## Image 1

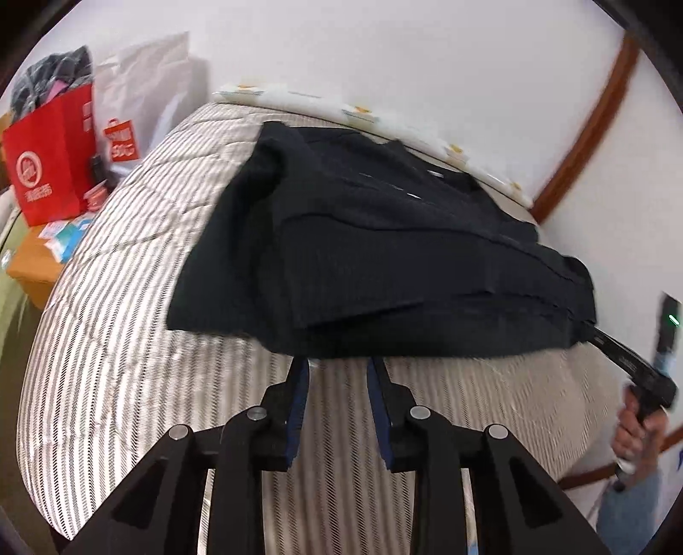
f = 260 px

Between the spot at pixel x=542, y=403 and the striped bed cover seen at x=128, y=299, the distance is 374mm.
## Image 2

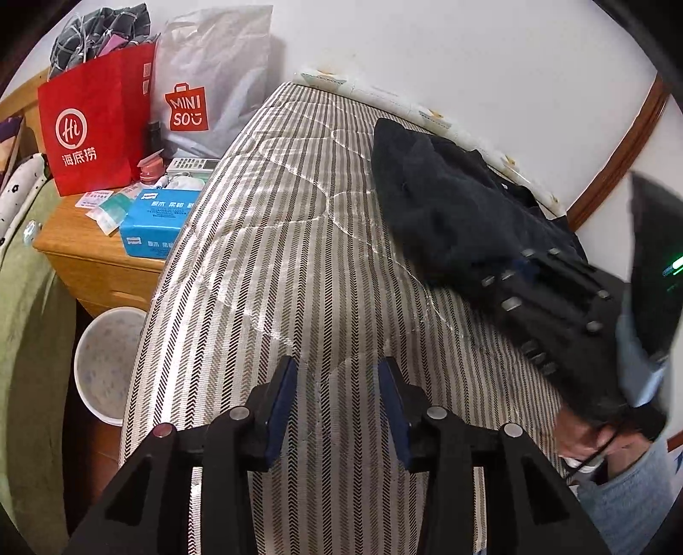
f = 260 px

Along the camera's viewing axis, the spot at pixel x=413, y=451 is 66mm out.
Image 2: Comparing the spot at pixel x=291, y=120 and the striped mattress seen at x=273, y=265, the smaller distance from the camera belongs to the striped mattress seen at x=273, y=265.
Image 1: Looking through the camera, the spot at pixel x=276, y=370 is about 148mm away.
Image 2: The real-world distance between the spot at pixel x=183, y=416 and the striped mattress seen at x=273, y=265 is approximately 97mm.
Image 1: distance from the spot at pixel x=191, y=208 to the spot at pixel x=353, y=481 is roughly 242mm
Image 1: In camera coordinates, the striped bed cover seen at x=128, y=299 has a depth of 134mm.
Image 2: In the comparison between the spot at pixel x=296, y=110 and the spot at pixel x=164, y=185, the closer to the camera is the spot at pixel x=296, y=110.
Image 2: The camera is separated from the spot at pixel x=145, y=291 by 331mm.
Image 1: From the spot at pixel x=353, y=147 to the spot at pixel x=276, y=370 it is 321mm.
